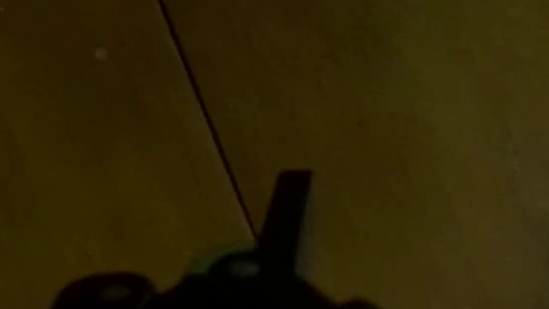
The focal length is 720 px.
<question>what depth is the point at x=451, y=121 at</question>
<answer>Approximately 357 mm.</answer>
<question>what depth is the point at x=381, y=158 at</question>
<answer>Approximately 356 mm.</answer>
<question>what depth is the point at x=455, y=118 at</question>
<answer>Approximately 357 mm.</answer>
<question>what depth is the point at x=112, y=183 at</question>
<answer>Approximately 358 mm.</answer>
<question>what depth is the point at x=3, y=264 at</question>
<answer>Approximately 357 mm.</answer>
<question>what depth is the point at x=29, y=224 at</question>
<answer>Approximately 358 mm.</answer>
